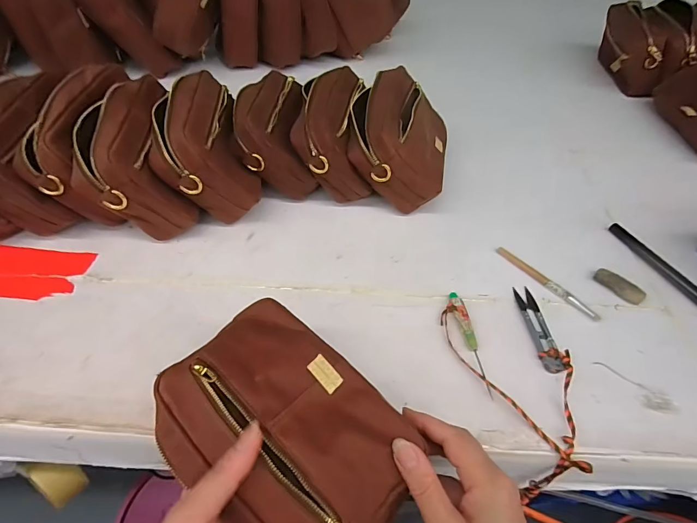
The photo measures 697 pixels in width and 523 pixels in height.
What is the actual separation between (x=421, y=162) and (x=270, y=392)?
332mm

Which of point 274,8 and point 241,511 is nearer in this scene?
point 241,511

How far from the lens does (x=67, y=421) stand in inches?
12.73

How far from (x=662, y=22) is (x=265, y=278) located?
88.3 centimetres

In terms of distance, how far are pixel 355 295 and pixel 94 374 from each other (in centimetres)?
25.7

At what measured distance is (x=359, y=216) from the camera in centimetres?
50.8

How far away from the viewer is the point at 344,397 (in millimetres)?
290

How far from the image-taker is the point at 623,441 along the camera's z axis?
34.4 centimetres

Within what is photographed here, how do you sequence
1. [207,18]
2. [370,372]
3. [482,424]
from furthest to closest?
[207,18], [370,372], [482,424]

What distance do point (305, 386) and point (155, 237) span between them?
0.940 ft

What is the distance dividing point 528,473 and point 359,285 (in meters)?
0.241

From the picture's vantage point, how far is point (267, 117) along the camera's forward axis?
481 mm

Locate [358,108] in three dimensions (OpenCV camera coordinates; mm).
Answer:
(13, -201, 515)

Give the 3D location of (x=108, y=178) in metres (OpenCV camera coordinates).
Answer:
(-0.244, -0.084, 0.397)

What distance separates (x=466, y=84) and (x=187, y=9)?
0.666 m

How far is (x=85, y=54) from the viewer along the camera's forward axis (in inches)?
26.27

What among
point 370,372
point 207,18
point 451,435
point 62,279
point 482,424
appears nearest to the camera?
point 451,435

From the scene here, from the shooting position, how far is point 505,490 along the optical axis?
0.243 m

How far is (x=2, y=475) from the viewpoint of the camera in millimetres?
500

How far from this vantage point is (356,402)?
29.0 centimetres

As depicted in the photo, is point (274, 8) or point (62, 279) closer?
point (62, 279)

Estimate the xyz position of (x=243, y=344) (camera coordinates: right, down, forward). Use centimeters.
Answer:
(-8.2, 6.5, 30.4)

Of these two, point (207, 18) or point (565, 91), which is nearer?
point (207, 18)
